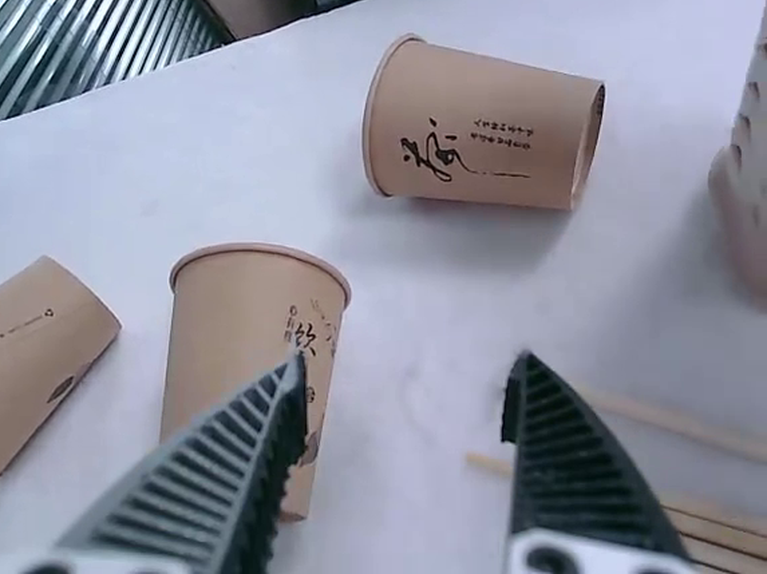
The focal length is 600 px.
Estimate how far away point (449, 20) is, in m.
0.423
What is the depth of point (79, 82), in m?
0.905
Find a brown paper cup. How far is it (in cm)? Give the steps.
Pixel: (462, 126)
Opposite edges: (462, 199), (497, 59)
Size in the image = sqrt((497 - 462)^2 + (199 - 59)^2) = 144 px
Physical size: about 6.0 cm
Distance from the camera = focal length * physical size / size in the image = 600 * 6.0 / 144 = 25.0 cm
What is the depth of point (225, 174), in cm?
39.5
